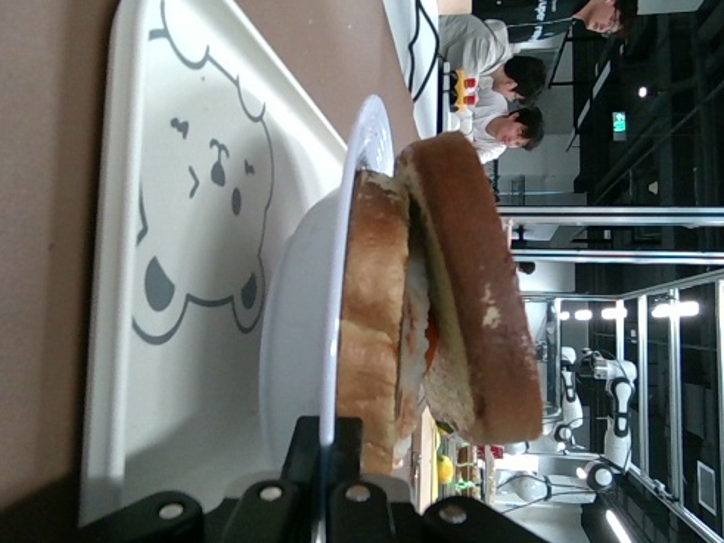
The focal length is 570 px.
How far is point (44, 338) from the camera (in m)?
0.129
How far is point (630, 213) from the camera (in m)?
1.424
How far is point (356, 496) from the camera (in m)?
0.117
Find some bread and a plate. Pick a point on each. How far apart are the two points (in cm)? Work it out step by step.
Bread: at (482, 379), depth ≈ 16.9 cm
Plate: at (303, 320), depth ≈ 18.0 cm
Difference across the image ≈ 5.7 cm
Depth difference = 18.0 - 16.9 = 1.1 cm
Distance = √(difference across the image² + depth difference²) = √(5.7² + 1.1²) = 5.8 cm
